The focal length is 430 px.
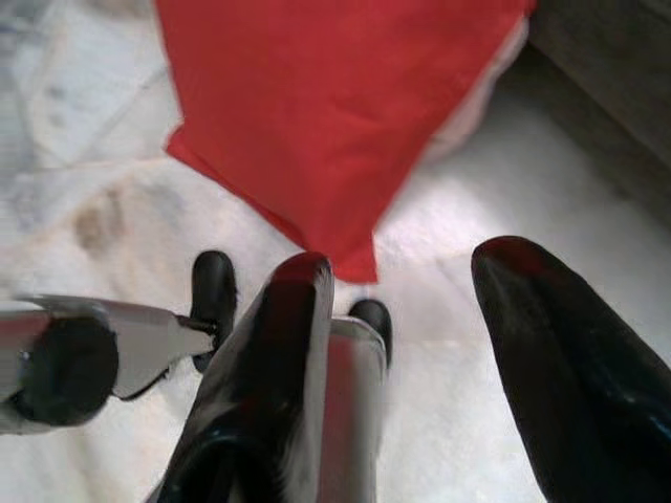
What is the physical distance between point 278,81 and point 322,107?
0.164ft

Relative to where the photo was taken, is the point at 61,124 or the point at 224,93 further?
the point at 61,124

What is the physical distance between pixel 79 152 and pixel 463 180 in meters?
0.634

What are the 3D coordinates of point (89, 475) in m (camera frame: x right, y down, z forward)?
(-0.402, 0.377, 0.690)

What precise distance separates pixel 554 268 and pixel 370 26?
268 millimetres

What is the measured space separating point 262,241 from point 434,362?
0.315 meters

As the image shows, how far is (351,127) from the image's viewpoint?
364 millimetres

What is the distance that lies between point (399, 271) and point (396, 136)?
291 mm

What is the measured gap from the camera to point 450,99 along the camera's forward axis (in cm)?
34.1

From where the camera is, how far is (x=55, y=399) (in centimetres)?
32.0

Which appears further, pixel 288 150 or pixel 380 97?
pixel 288 150

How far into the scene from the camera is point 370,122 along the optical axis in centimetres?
35.5

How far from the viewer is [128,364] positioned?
40.6cm

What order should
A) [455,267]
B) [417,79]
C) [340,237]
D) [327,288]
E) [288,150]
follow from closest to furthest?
[327,288] < [417,79] < [288,150] < [340,237] < [455,267]

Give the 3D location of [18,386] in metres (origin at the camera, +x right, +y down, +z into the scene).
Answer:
(-0.231, 0.103, 0.308)

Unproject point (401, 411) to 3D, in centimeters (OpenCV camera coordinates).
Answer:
(9.6, 24.3, 61.8)

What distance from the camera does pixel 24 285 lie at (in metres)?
0.723

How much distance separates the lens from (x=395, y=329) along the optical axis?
62.3cm

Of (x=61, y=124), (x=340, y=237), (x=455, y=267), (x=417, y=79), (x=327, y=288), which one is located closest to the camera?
(x=327, y=288)

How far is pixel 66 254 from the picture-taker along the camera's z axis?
2.342ft

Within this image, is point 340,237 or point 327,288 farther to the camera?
point 340,237

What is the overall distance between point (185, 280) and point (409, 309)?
14.06 inches

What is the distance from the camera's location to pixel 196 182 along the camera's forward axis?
0.682 meters
